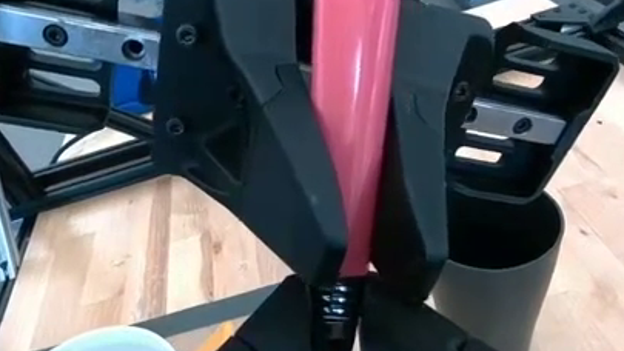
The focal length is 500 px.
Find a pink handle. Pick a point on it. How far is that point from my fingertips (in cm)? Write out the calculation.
Where the fingertips would meet: pixel (330, 293), depth ≈ 10.9 cm
Pink handle: pixel (358, 50), depth ≈ 9.0 cm
Ahead = object depth − fingertip depth = 9.0 − 10.9 = -1.9 cm
Right of the fingertips ≈ 0.3 cm
Down from the fingertips ≈ -4.7 cm
Total distance = √(ahead² + right² + down²) = √((-1.9)² + 0.3² + (-4.7)²) = 5.1 cm
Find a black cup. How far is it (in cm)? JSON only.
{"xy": [504, 236], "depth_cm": 31.5}
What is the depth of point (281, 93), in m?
0.102
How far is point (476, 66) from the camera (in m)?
0.133
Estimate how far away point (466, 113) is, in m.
0.140
